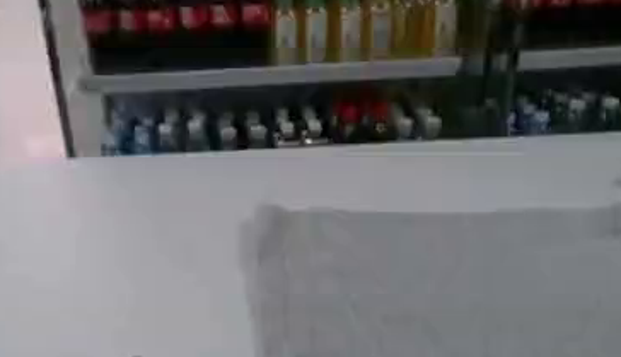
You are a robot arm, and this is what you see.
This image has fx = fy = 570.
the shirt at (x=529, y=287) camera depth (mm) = 392
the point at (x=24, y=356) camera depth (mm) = 305
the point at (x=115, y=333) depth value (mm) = 329
